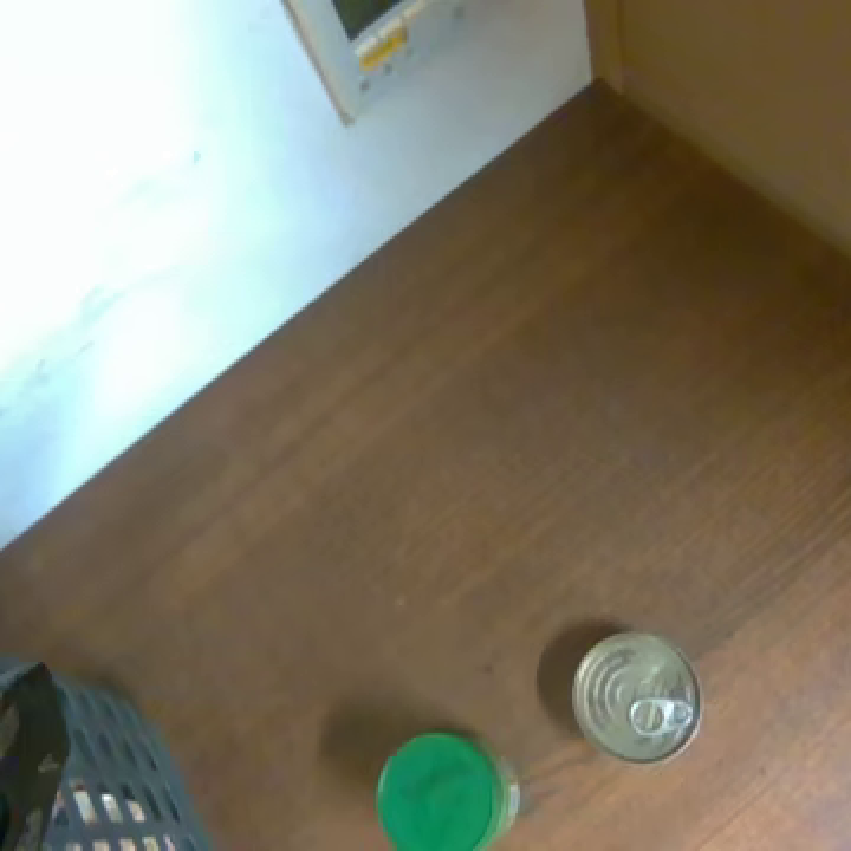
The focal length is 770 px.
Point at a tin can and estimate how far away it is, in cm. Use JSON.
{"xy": [634, 696], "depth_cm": 45.7}
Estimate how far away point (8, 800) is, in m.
0.081
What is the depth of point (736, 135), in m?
0.594
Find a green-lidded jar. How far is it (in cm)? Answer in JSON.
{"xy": [436, 793], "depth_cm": 41.2}
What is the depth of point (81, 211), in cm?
48.6
